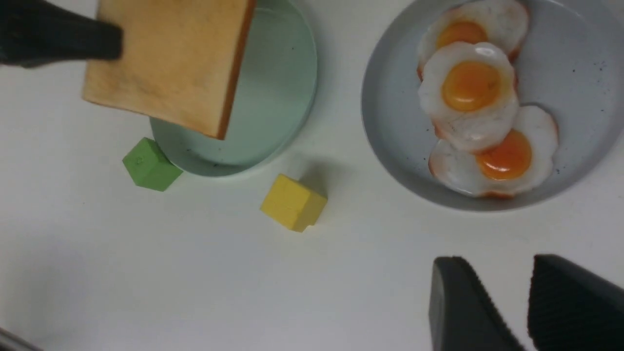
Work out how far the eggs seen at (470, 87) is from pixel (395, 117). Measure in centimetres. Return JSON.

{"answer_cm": 6.4}

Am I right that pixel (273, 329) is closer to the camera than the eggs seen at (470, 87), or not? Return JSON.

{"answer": false}

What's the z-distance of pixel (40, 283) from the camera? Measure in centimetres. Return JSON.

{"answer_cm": 49.3}

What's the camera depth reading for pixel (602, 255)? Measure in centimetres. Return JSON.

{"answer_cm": 29.3}

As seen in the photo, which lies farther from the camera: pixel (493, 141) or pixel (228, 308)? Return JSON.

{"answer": "pixel (228, 308)"}

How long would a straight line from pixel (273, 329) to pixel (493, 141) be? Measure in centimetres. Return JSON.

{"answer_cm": 23.2}

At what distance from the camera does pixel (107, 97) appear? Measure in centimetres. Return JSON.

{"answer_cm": 34.3}

